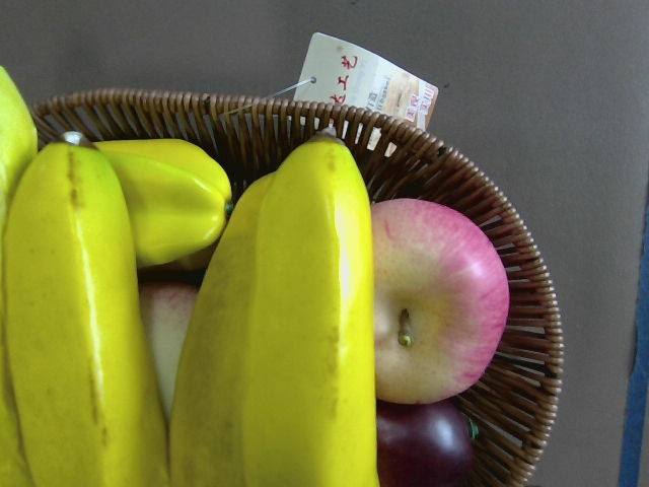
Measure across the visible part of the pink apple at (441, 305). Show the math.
Physical size ≈ 7.4 cm
Edges: (439, 204), (443, 398)
Apparent size = √((443 − 439)² + (398 − 204)²) = 194 px
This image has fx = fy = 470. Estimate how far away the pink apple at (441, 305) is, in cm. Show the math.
Distance = focal length × physical size / apparent size = 470 × 7.4 / 194 = 17.9 cm
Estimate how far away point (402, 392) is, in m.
0.178
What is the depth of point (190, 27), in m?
0.251
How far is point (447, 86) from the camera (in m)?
0.243
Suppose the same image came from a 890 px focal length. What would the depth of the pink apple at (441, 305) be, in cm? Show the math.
Distance = focal length × physical size / apparent size = 890 × 7.4 / 194 = 33.9 cm
